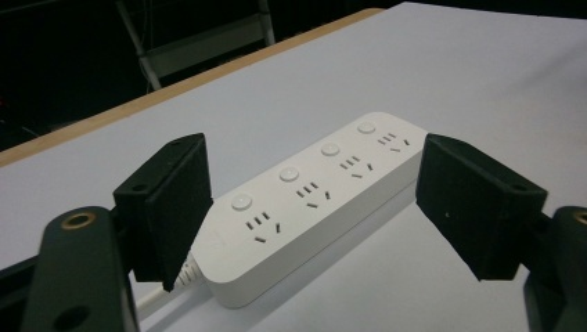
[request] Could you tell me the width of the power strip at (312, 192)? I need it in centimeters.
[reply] Approximately 7.3 cm
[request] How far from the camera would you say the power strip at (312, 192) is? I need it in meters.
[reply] Approximately 0.217 m
